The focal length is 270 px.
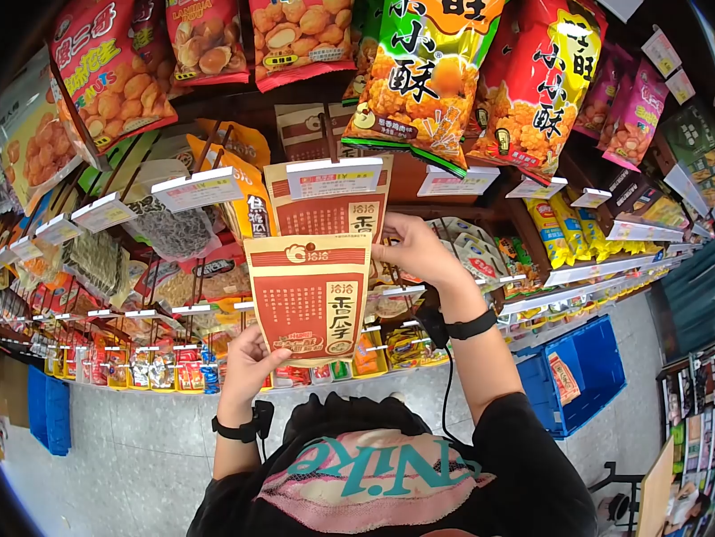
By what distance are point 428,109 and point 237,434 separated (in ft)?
1.523

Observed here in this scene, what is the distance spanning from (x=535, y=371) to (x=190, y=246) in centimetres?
118.0

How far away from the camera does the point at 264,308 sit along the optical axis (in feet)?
0.974

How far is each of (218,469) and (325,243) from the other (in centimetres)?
39.9

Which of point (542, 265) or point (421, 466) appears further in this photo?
point (542, 265)

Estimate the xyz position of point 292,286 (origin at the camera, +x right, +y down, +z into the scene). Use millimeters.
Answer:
(-70, 20, 291)

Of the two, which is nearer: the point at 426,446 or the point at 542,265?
the point at 426,446

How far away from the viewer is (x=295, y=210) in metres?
0.286

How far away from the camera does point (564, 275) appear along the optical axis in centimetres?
50.4

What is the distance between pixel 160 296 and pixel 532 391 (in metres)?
1.301

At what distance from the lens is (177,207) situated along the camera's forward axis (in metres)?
0.216

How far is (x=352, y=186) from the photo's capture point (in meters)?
0.242

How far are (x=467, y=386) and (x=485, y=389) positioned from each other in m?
0.030

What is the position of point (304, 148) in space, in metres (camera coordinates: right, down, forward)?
(-0.076, -0.169, 0.357)

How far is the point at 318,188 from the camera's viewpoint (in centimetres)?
23.7

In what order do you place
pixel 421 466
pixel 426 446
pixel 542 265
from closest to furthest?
pixel 421 466 → pixel 426 446 → pixel 542 265

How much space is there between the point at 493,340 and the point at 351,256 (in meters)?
0.230

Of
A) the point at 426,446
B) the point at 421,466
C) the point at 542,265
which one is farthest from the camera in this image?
the point at 542,265

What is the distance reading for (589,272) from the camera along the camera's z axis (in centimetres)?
53.0

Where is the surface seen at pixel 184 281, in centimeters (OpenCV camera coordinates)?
(-43.1, 2.8, 58.3)

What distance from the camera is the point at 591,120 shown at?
238 millimetres

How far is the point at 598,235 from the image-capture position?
0.429 meters

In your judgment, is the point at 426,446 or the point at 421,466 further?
the point at 426,446
